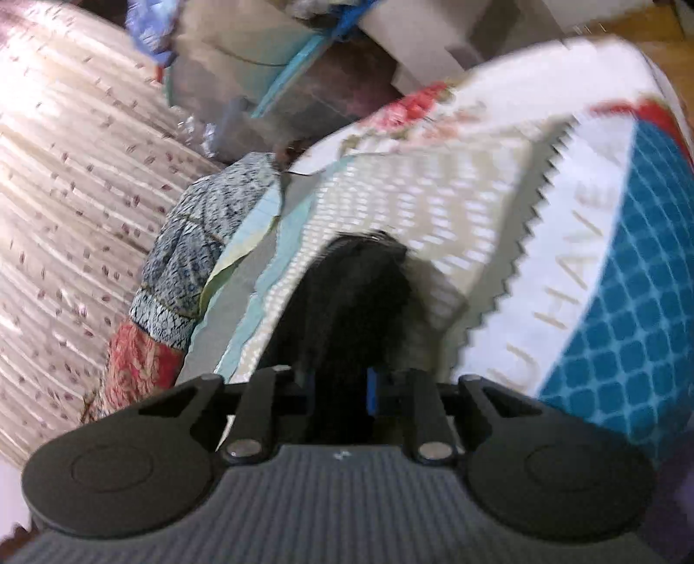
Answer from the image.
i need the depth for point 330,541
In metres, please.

It's roughly 0.035 m from the lens.

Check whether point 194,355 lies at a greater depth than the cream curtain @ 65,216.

no

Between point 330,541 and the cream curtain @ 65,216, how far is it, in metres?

It's about 1.582 m.

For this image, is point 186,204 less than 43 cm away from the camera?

no

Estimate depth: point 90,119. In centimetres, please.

Point 90,119 sits about 101.1 cm away.

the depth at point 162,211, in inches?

I'd estimate 50.0 in.

